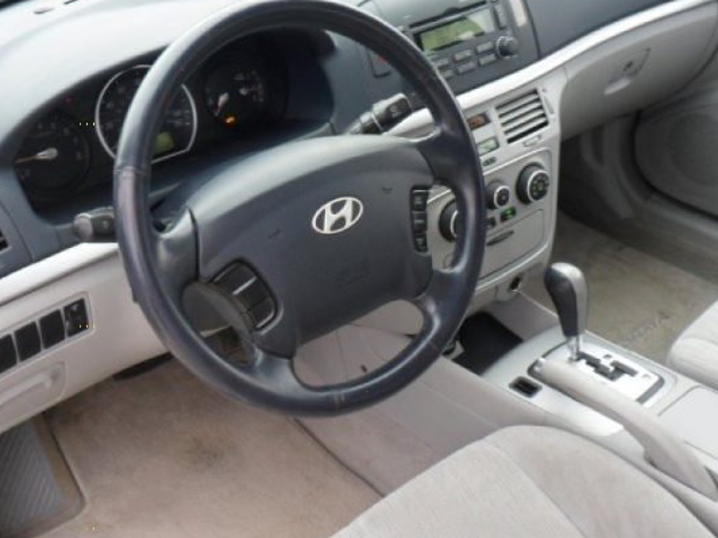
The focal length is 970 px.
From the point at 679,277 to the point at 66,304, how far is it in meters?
1.76

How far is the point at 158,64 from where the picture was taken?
3.60 ft

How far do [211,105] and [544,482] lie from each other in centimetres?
79

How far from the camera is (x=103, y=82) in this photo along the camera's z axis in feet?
4.66

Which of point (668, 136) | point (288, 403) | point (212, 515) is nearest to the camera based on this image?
point (288, 403)

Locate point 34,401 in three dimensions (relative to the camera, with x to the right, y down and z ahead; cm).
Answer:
(-51, 21, 151)

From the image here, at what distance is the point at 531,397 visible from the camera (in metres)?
1.67

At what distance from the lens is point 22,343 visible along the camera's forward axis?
1.38 meters

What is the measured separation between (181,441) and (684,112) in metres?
1.54

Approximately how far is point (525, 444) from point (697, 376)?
0.41 meters

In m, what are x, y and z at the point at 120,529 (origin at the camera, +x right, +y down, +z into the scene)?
(-0.48, 0.53, 1.96)

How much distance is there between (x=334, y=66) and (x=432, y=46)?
10.2 inches

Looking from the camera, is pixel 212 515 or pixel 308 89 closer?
pixel 308 89

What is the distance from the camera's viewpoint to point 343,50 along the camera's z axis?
1.61 metres

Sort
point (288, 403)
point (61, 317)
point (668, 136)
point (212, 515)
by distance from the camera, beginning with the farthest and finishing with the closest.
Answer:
1. point (668, 136)
2. point (212, 515)
3. point (61, 317)
4. point (288, 403)

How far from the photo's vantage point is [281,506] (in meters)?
2.02

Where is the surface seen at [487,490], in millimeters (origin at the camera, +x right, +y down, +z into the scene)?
(173, 297, 1305)

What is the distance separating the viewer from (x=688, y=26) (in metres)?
2.28

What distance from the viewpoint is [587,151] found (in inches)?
108

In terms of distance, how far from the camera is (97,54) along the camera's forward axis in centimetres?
142

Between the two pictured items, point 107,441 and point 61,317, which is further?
point 107,441

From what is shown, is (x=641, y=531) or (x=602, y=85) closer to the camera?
(x=641, y=531)

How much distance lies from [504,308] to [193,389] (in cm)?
76
